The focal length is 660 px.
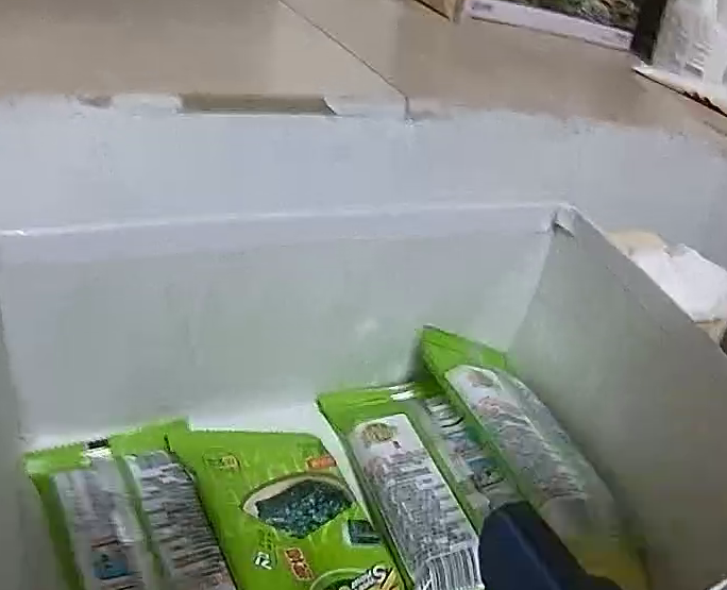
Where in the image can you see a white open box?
[5, 539]

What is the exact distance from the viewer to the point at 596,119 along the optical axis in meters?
0.473

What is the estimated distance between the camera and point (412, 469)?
29.4cm

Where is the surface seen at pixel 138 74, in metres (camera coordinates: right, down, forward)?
(-0.130, -0.134, 0.360)

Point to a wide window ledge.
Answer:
(14,38)

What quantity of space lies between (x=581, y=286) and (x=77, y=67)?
31.8 cm

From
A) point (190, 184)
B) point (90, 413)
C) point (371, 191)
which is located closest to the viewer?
point (90, 413)

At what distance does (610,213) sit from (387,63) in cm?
22.2

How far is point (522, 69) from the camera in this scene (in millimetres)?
546

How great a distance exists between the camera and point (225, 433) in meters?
0.296

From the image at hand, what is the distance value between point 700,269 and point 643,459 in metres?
0.138

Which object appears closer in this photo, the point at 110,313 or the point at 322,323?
the point at 110,313

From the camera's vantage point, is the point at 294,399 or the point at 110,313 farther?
the point at 294,399

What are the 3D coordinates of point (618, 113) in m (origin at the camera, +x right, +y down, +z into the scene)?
(0.221, -0.151, 0.511)

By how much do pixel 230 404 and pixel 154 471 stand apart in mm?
62

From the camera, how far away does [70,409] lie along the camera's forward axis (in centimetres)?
27.9

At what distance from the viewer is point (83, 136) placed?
0.323 m

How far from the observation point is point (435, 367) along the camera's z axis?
13.18 inches

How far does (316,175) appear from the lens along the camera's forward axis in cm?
39.7
